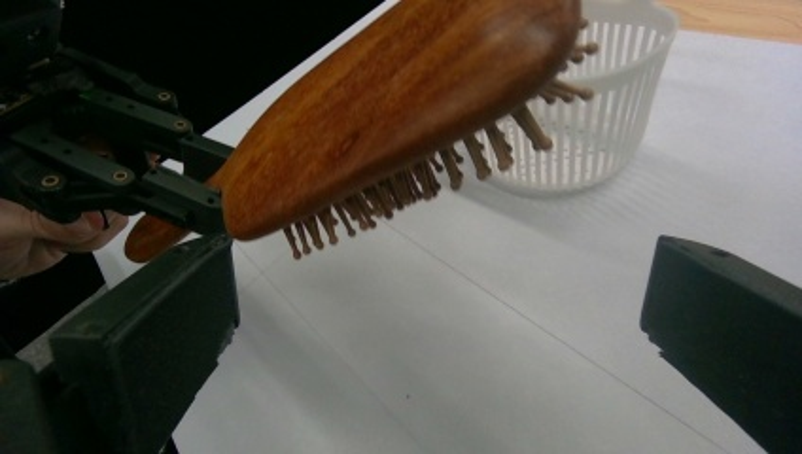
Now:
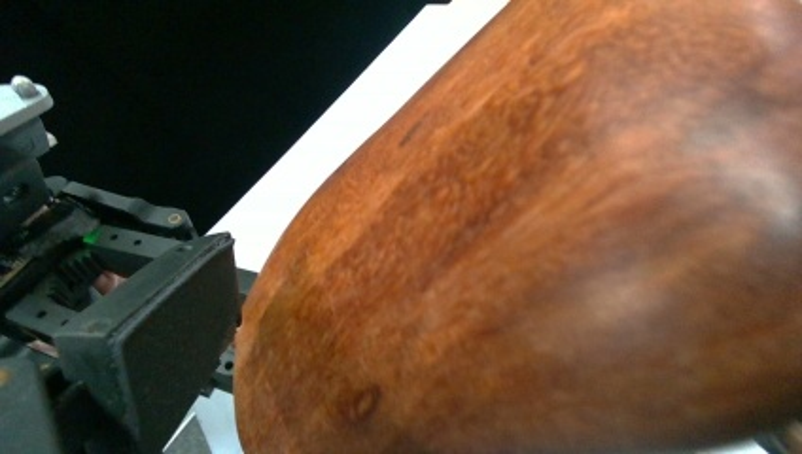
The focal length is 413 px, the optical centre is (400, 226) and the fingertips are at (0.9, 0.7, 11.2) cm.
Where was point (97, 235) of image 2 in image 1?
[92, 94]
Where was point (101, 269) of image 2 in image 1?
[89, 126]
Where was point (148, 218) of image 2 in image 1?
[141, 91]
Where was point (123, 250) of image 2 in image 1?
[117, 110]
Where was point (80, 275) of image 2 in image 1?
[70, 126]
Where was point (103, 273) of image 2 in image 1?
[86, 133]
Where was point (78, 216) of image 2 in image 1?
[77, 74]
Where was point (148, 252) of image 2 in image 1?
[140, 115]
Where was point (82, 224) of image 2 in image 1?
[80, 81]
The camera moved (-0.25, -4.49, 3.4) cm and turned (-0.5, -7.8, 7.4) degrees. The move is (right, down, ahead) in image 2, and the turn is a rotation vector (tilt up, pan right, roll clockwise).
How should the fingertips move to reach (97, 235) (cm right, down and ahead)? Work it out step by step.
In image 1: (92, 94)
Lens distortion: small
With the camera's turn undone = (92, 94) rotated by (0.5, 7.8, -7.4) degrees = (158, 136)
Parallax in y = 136 - 235 = -99 px
Pixels from centre = 136 - 226 = -90 px
Depth = (focal length * move down - pixels from centre * move ahead) / parallax = (413 * (-4.49) - (-90) * 3.4) / (-99) = (-1854.37 - (-306)) / (-99) = -1548.37 / (-99) = 15.6 cm
Right of the camera ≈ -11.6 cm
Down from the camera ≈ 0.3 cm
From the fingertips = (right, down, depth) - fingertips = (-11.6, 0.3, 15.6) - (0.9, 0.7, 11.2) = (-12.5, -0.4, 4.4) cm
If I closed now, would that point be between the fingertips? no
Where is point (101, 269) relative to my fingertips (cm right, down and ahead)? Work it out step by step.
In image 1: (89, 126)
Lens distortion: small
With the camera's turn undone = (89, 126) rotated by (0.5, 7.8, -7.4) degrees = (160, 165)
Parallax in y = 165 - 269 = -104 px
Pixels from centre = 165 - 226 = -61 px
Depth = (focal length * move down - pixels from centre * move ahead) / parallax = (413 * (-4.49) - (-61) * 3.4) / (-104) = (-1854.37 - (-207.4)) / (-104) = -1646.97 / (-104) = 15.8 cm
Right of the camera ≈ -11.6 cm
Down from the camera ≈ 1.7 cm
From the fingertips = (right, down, depth) - fingertips = (-11.6, 1.7, 15.8) - (0.9, 0.7, 11.2) = (-12.5, 1.0, 4.6) cm
If I closed now, would that point be between the fingertips? no
